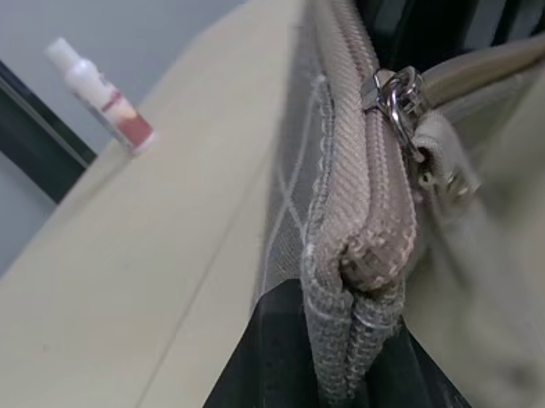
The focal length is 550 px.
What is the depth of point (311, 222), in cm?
6.8
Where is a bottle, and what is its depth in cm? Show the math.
Pixel: (108, 106)
Endpoints: (88, 106), (112, 83)
Apparent size = sqrt((112 - 88)**2 + (106 - 83)**2) = 33 px
True size ~ 3.6 cm
Depth = focal length * true size / apparent size = 550 * 3.6 / 33 = 60.0 cm
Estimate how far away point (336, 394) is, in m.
0.068
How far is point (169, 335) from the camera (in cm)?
28.5
